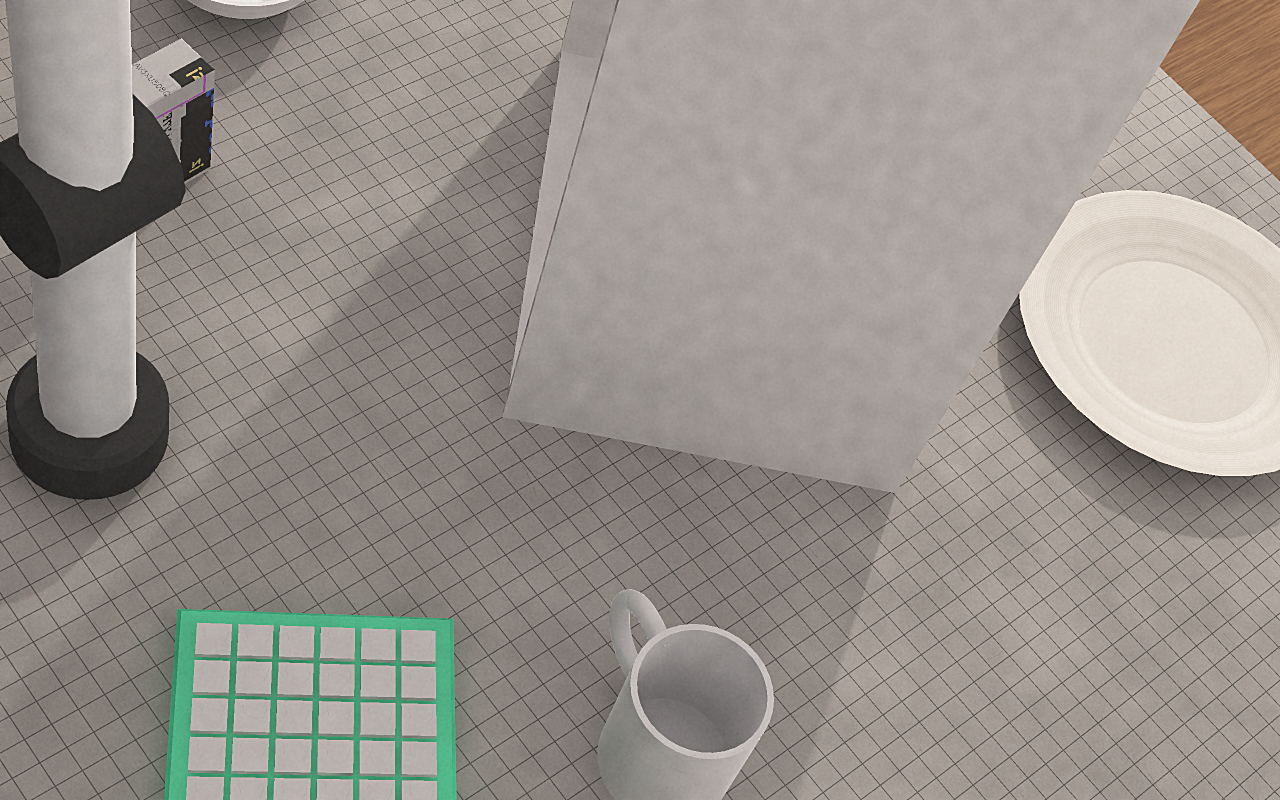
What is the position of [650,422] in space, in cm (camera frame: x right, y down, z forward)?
(0.5, 1.2, 102.1)

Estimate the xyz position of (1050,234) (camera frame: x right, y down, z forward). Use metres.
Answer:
(0.183, -0.074, 0.872)

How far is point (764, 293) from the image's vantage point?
0.93 m

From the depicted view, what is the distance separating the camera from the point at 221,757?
34.55 inches

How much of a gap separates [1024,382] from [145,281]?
490 mm

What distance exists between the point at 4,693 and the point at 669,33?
42.4 centimetres

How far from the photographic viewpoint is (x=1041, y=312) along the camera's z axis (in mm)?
1130

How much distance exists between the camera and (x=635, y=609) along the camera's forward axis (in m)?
0.91

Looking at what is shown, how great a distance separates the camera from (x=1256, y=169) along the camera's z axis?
1.25m

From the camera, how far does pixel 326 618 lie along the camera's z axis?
0.93 m

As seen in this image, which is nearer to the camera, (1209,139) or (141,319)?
(141,319)

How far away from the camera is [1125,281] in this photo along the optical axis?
1.17 meters

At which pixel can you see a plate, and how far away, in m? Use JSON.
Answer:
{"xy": [1164, 329], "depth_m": 1.156}

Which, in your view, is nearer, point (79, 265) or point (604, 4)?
point (79, 265)

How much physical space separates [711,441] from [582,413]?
70mm

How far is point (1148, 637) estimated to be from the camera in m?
1.04

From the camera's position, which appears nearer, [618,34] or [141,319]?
[618,34]

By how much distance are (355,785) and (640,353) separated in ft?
0.82
